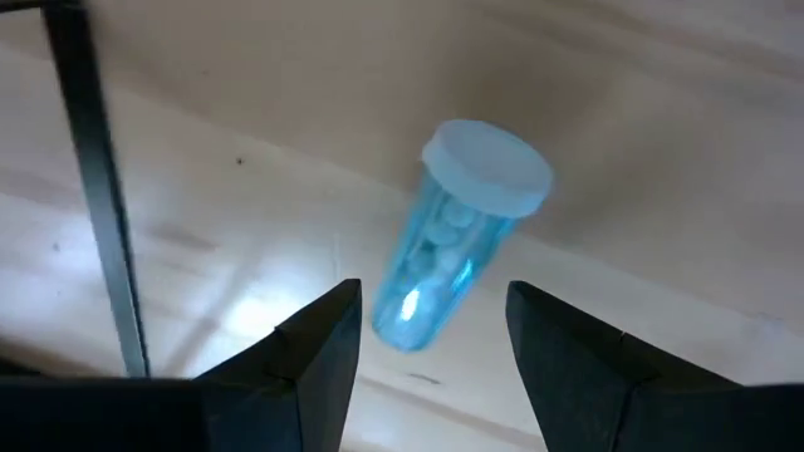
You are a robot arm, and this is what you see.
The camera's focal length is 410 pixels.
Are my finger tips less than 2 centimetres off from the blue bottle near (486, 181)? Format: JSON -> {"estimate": false}
